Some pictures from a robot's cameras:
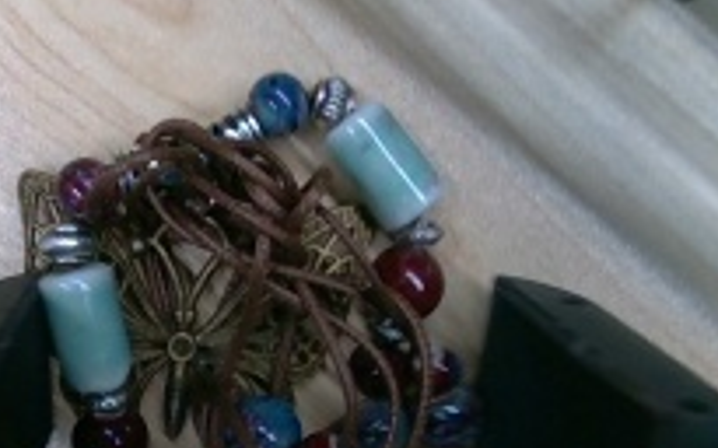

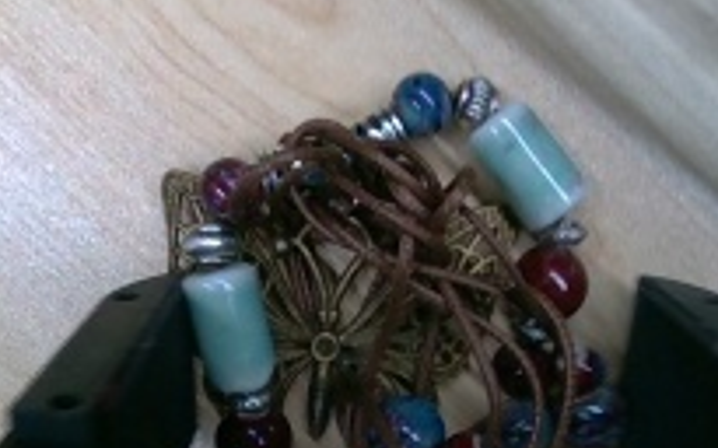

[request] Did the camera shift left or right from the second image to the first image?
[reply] right
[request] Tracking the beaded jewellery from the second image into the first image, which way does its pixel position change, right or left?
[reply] left
